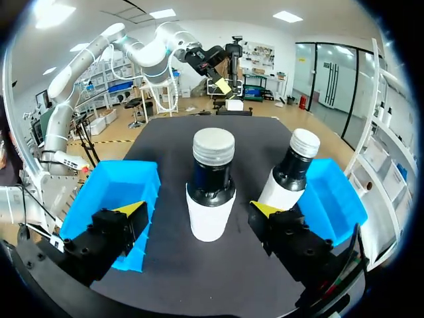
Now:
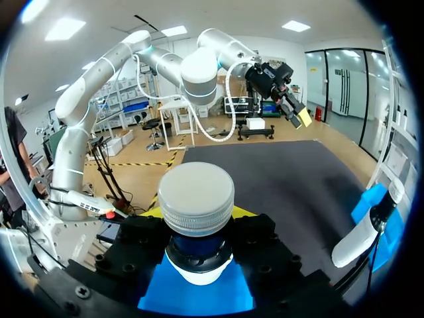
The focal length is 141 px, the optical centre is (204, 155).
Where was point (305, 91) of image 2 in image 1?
[290, 79]
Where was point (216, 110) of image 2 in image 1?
[198, 91]
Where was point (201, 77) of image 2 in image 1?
[150, 61]
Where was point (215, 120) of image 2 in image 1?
[197, 100]
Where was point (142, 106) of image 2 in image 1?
[126, 86]
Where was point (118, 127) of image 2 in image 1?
[102, 107]
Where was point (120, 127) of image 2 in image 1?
[105, 107]
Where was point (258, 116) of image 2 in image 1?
[237, 99]
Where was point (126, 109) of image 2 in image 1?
[111, 89]
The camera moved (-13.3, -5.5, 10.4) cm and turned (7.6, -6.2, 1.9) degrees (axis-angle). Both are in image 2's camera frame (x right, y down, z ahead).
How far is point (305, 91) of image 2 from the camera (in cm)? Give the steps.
Same point in image 1: (290, 79)
Lens distortion: too large to triangulate
Depth by eye ≈ 365.1 cm
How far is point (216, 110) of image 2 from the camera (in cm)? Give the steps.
Same point in image 1: (198, 91)
Lens distortion: too large to triangulate
Depth by eye ≈ 395.9 cm
